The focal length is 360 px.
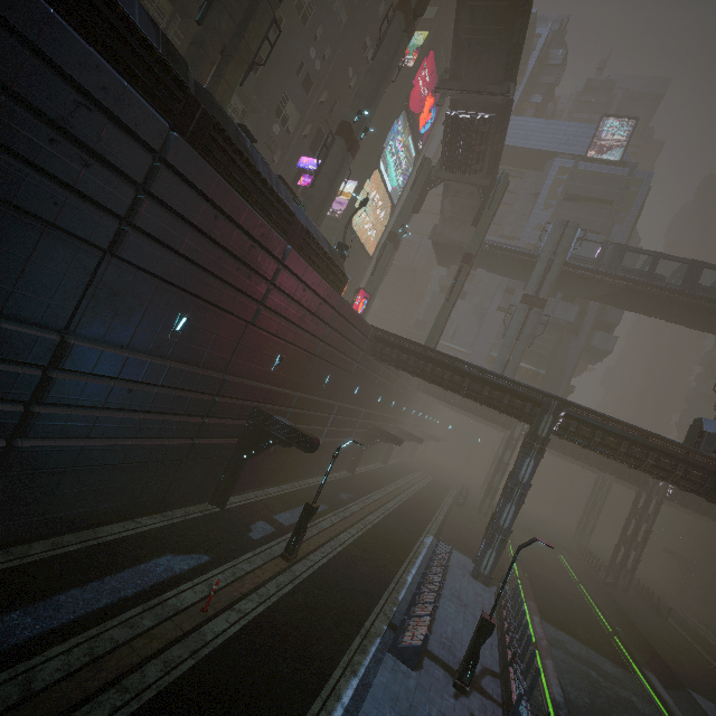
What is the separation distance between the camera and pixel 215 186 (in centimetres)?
1088

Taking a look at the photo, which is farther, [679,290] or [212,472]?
[679,290]

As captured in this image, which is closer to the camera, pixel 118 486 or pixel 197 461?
pixel 118 486

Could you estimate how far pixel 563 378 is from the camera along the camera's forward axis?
1742 inches

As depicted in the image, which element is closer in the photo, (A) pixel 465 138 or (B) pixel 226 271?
(B) pixel 226 271

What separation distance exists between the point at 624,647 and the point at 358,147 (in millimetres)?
37679

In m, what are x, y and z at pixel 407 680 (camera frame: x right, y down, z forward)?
(1.58, 10.27, 11.39)

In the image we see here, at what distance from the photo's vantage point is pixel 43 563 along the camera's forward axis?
31.7ft

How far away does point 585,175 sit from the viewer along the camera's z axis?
4791 cm

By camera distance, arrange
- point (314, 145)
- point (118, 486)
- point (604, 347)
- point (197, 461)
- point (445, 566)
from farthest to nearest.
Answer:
1. point (604, 347)
2. point (314, 145)
3. point (445, 566)
4. point (197, 461)
5. point (118, 486)

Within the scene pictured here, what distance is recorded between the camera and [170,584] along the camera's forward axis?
35.8 ft

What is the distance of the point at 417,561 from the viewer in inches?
814

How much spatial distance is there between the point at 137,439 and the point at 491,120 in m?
32.9

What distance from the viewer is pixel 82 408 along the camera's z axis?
33.2ft

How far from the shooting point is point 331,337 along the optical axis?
68.7 feet

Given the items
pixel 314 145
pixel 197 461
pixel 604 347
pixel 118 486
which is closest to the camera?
pixel 118 486

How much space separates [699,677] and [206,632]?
103 ft

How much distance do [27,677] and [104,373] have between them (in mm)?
6623

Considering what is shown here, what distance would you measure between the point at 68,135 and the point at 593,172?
195ft

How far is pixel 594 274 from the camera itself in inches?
1357

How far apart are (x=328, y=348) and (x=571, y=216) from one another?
43.8m

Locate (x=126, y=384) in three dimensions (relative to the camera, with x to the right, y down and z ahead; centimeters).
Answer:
(-702, 80, 1088)

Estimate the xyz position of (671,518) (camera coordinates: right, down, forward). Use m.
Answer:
(48.98, 25.06, 55.88)
